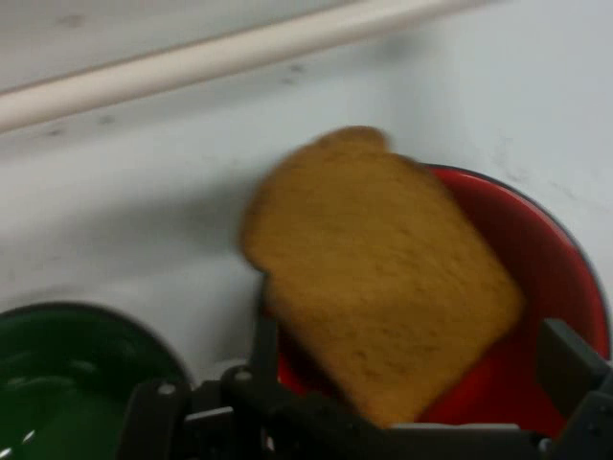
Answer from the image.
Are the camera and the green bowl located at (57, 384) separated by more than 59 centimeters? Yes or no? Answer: no
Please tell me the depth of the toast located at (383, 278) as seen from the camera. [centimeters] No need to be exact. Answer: 27 centimeters
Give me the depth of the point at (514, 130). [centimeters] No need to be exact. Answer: 35 centimeters
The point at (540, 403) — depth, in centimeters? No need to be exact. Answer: 27 centimeters
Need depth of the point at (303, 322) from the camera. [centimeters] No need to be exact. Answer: 26 centimeters
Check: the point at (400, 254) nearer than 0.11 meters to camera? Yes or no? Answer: no
